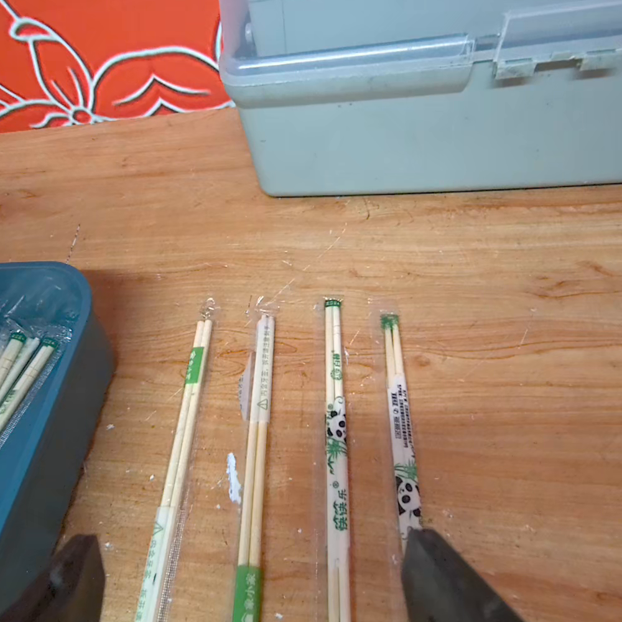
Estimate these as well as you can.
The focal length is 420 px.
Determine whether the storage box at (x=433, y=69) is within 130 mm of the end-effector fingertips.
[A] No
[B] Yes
[A] No
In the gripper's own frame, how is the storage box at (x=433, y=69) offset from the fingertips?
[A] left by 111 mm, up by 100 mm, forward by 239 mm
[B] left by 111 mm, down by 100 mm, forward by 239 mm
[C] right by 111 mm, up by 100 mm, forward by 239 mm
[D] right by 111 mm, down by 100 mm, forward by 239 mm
[C] right by 111 mm, up by 100 mm, forward by 239 mm
